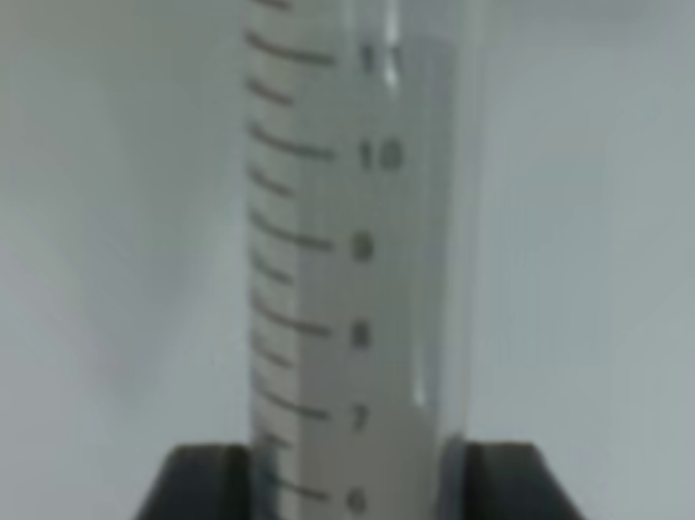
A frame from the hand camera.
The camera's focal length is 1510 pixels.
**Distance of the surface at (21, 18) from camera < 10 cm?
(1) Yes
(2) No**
2

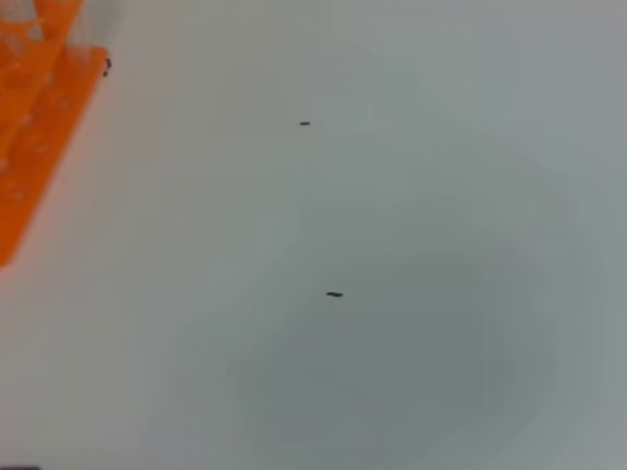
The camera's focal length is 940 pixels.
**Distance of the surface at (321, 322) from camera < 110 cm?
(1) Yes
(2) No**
1

